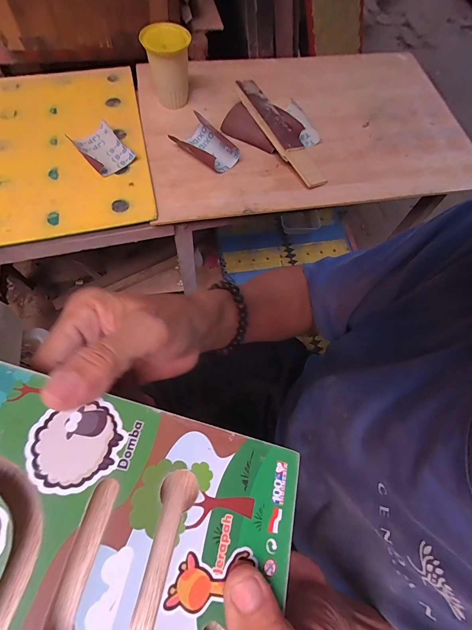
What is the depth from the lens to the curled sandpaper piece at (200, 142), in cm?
50.2
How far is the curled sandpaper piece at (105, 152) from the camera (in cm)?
49.9
